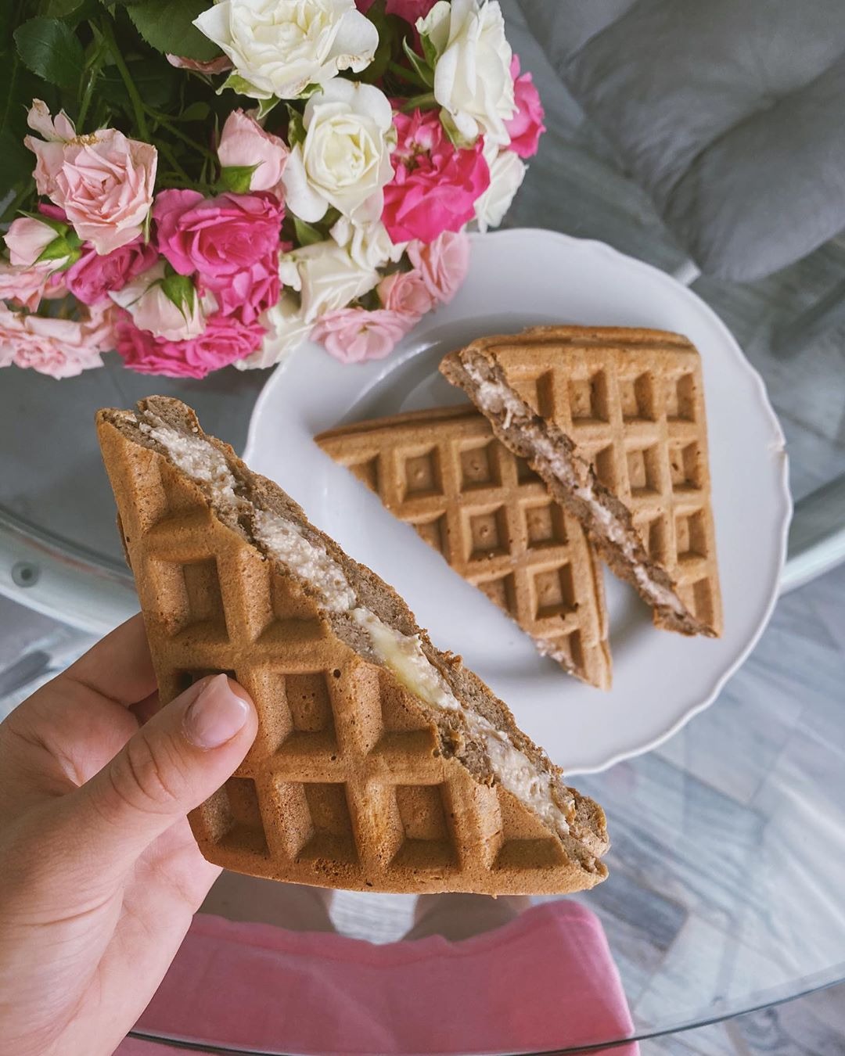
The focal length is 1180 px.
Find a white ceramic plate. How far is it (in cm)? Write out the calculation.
Location: (453, 602)
Edge pixels: (407, 340), (724, 678)
Apparent span = sqrt((724 - 407)^2 + (678 - 340)^2) = 463 px
Physical span: about 22.6 cm
Depth = focal length * physical span / apparent span = 1180 * 22.6 / 463 = 57.6 cm
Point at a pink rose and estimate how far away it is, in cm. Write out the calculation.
Location: (94, 178)
Edge pixels: (30, 111), (142, 230)
Apparent span = sqrt((142 - 30)^2 + (230 - 111)^2) = 163 px
Physical span: about 5.3 cm
Depth = focal length * physical span / apparent span = 1180 * 5.3 / 163 = 38.4 cm
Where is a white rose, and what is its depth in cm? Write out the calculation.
Location: (341, 154)
Edge pixels: (321, 219), (362, 84)
Apparent span = sqrt((362 - 321)^2 + (219 - 84)^2) = 141 px
Physical span: about 4.8 cm
Depth = focal length * physical span / apparent span = 1180 * 4.8 / 141 = 40.2 cm
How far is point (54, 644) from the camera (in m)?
0.586
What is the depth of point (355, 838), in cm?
40.4
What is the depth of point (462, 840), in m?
0.401
